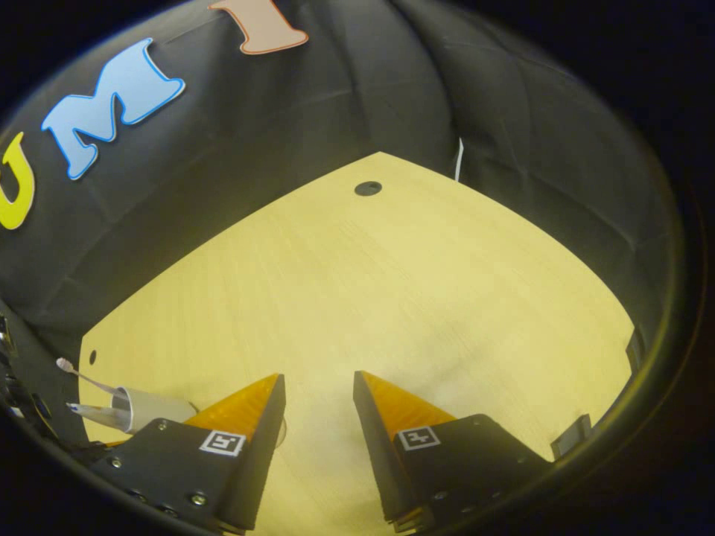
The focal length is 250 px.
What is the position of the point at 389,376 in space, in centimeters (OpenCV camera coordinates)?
(3.6, 11.9, 22.1)

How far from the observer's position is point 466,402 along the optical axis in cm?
18.6

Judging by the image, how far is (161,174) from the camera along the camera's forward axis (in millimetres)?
347

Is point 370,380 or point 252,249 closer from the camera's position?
point 370,380

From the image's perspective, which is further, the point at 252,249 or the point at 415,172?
the point at 415,172

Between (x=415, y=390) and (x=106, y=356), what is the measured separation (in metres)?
0.63

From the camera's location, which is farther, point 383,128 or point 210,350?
point 383,128

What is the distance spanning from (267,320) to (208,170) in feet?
1.24

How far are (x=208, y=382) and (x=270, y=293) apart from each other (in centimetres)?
16.7

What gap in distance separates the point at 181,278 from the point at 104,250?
0.26 meters

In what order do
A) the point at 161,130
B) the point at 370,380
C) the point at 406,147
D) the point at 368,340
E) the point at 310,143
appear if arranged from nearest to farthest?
the point at 370,380
the point at 368,340
the point at 161,130
the point at 310,143
the point at 406,147

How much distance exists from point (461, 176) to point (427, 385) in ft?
2.34

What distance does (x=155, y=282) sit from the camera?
0.45 meters

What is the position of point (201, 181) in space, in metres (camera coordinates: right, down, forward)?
(-0.311, -0.219, 0.409)

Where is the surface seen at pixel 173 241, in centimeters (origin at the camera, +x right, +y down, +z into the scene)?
(-42.1, -8.4, 45.2)

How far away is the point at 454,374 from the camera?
209 millimetres

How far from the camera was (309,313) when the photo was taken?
0.29m

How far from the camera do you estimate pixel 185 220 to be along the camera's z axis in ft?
1.45

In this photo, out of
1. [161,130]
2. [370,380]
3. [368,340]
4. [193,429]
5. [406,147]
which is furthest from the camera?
[406,147]

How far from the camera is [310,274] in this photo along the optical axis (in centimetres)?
34.1

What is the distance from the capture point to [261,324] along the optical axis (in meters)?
0.29

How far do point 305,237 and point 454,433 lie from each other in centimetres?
38.2

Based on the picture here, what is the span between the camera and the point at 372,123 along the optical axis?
20.15 inches
